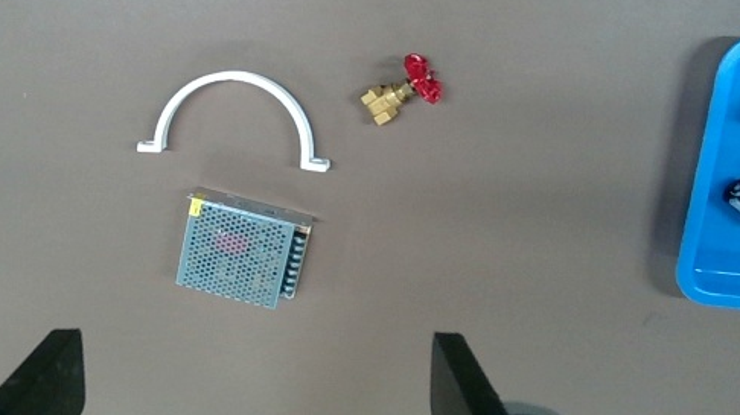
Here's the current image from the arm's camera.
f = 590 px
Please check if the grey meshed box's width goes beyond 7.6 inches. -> no
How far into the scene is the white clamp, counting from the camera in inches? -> 24.0 inches
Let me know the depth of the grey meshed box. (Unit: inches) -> 24.1 inches
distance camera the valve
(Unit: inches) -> 22.7 inches
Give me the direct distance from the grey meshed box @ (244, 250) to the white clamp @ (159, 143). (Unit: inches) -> 5.6 inches
